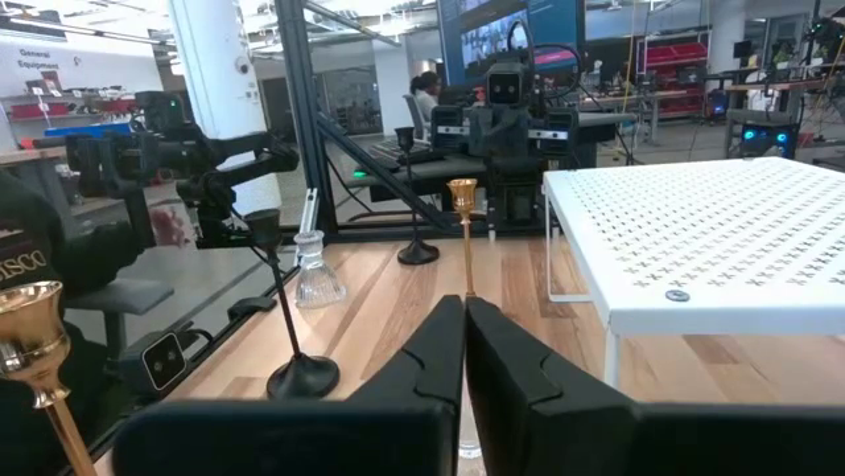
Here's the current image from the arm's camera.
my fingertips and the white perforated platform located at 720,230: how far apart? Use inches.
From the fingertips, the distance to the white perforated platform located at 720,230 comes to 8.9 in.
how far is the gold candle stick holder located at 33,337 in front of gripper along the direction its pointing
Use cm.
Counting only the direction the gripper points, the gold candle stick holder located at 33,337 is ahead of the jaw tips by 5.0 cm.
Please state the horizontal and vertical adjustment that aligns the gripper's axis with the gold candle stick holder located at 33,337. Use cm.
The in-plane displacement from the gripper axis to the gold candle stick holder located at 33,337 amounts to 16.6 cm left and 4.0 cm down.
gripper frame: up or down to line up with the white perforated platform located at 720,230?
To aim directly at the white perforated platform located at 720,230, the end effector must shift, in its own frame, down.
